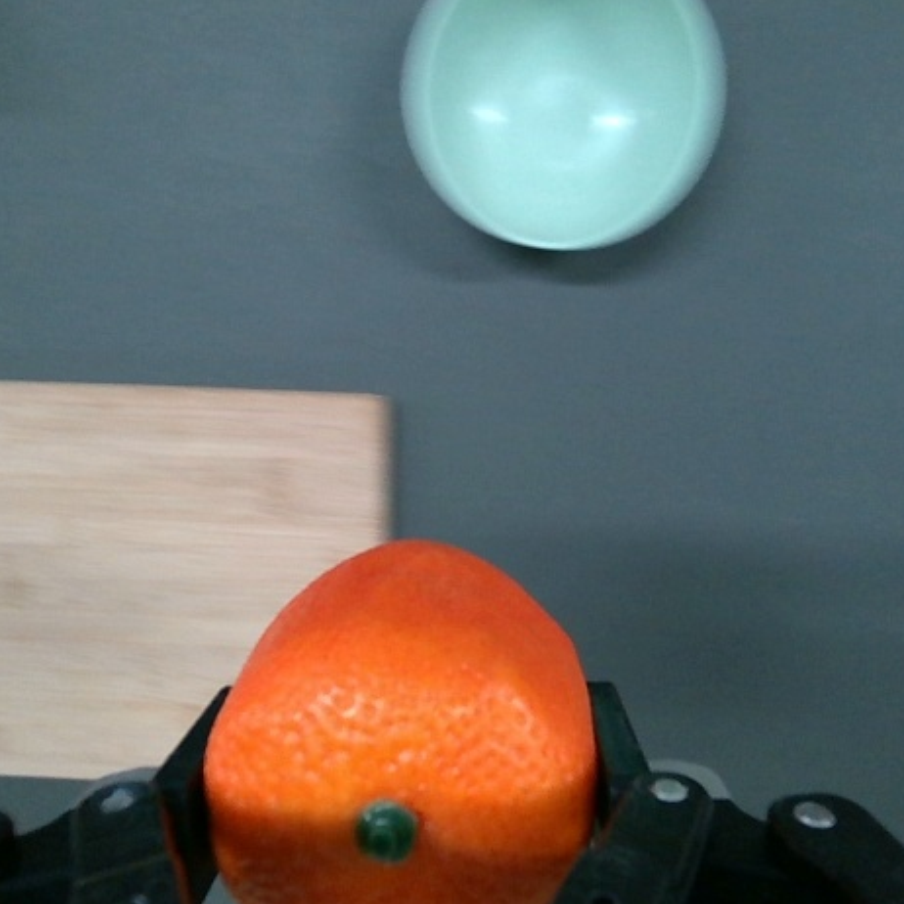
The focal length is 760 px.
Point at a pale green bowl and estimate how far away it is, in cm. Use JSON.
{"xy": [564, 102], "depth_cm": 37.6}
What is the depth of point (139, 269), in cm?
40.9
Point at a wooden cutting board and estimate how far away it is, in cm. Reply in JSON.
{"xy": [67, 560], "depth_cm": 42.7}
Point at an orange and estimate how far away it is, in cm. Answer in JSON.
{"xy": [404, 752], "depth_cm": 11.6}
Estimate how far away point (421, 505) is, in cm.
43.1
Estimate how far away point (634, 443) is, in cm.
42.0
